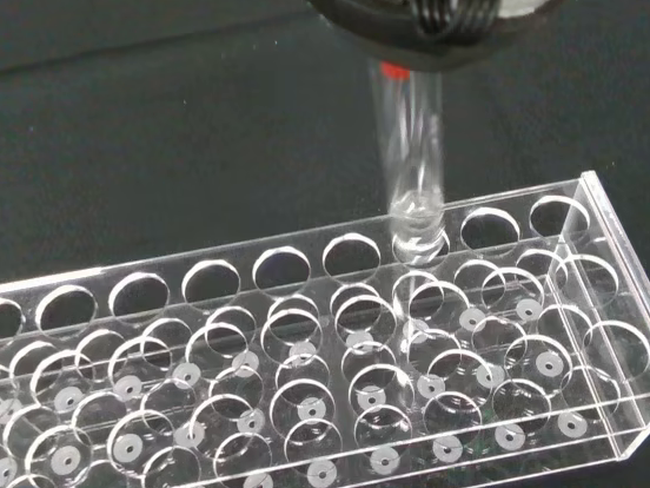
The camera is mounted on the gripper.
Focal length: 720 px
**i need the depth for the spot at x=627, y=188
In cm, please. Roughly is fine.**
roughly 33 centimetres

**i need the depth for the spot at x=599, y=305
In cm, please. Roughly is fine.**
roughly 25 centimetres

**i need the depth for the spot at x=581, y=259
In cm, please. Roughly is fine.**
roughly 25 centimetres

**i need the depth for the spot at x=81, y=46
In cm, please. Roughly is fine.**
roughly 41 centimetres

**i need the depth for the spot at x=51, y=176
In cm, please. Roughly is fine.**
roughly 36 centimetres

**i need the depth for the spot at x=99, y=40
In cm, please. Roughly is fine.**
roughly 42 centimetres

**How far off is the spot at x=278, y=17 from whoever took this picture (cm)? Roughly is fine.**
roughly 42 centimetres

